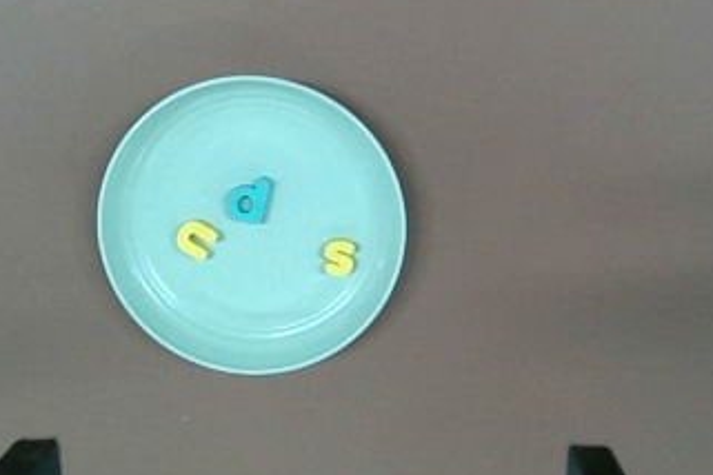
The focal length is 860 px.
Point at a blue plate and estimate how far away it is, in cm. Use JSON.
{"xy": [252, 158], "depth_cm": 56.6}
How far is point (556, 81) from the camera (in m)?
0.559
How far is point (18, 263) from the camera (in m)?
0.587
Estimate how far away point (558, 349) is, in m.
0.590
